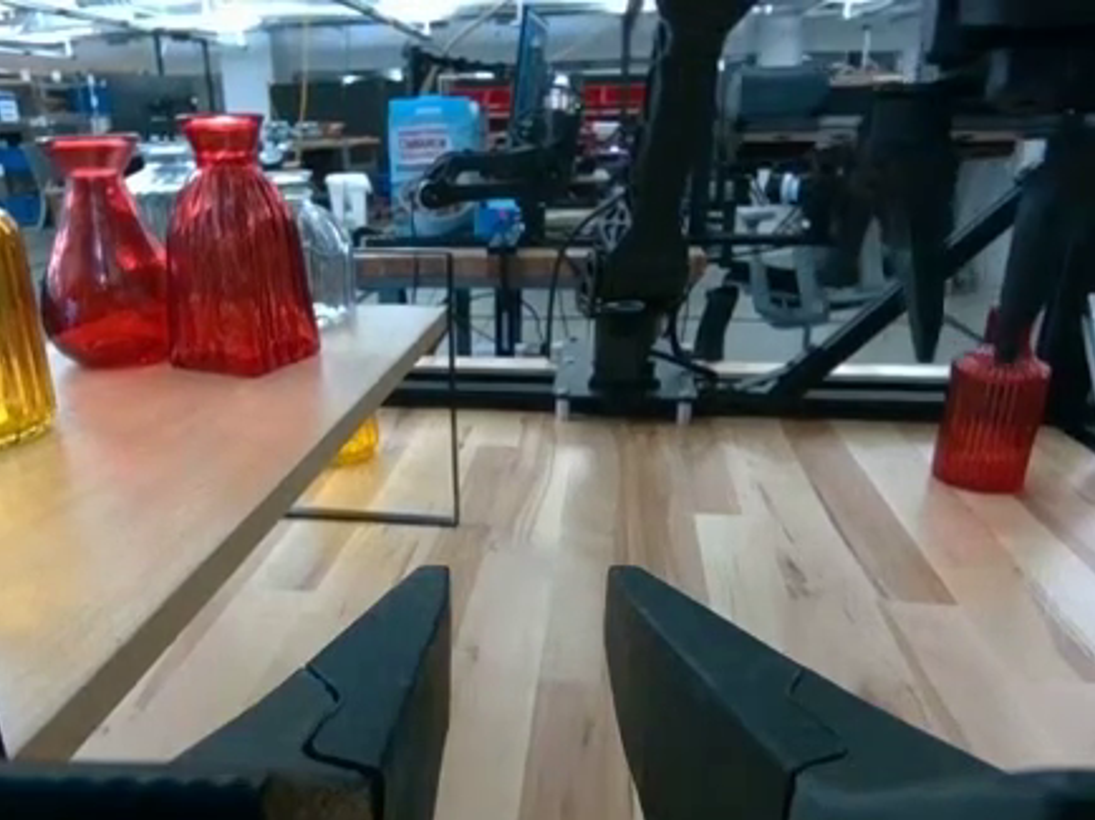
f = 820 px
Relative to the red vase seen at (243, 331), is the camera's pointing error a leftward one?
No
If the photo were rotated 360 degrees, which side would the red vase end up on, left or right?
Left
